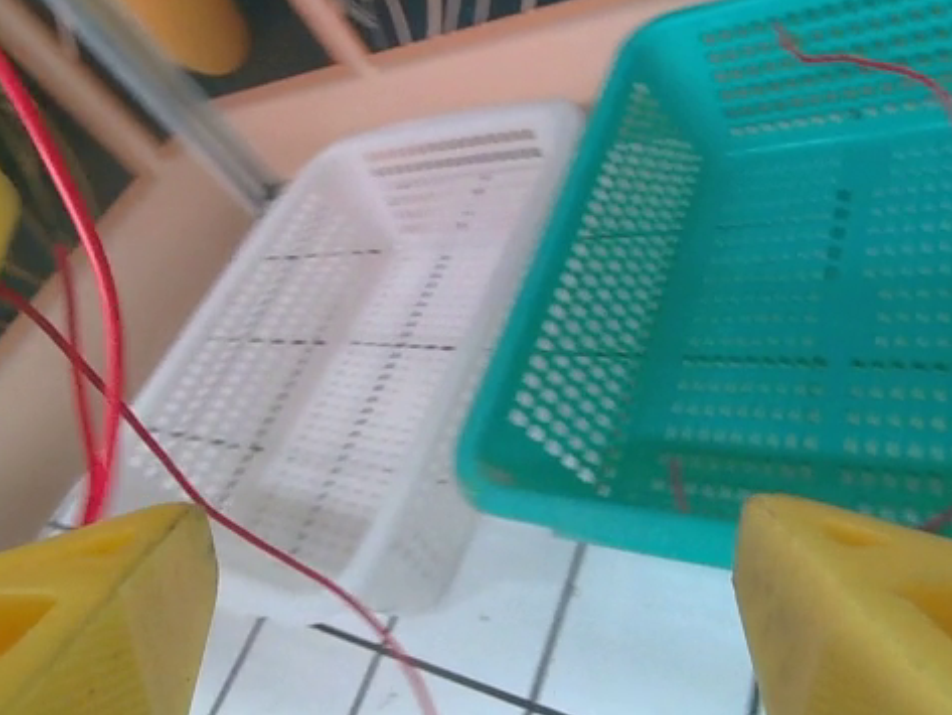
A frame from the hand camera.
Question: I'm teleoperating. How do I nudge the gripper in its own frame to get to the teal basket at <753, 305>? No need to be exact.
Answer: 17 cm to the right, 16 cm down and 33 cm forward

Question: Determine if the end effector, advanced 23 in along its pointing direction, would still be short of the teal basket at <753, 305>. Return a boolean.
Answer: False

